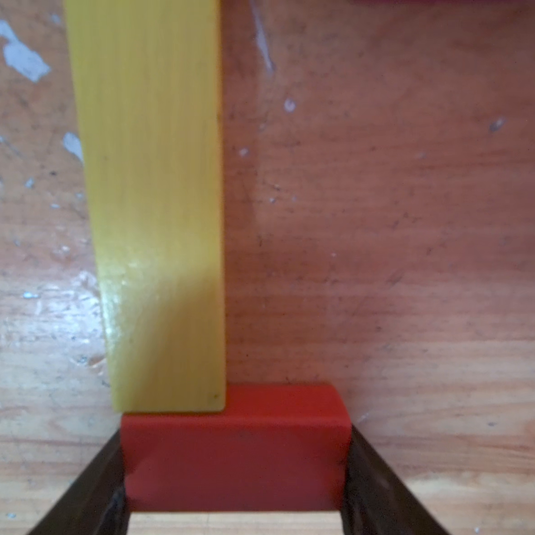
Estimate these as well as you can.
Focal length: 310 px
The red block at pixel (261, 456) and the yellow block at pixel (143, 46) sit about 9.2 cm from each other.
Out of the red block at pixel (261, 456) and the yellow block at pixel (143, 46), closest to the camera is the yellow block.
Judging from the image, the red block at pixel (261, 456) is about 5.9 cm long.
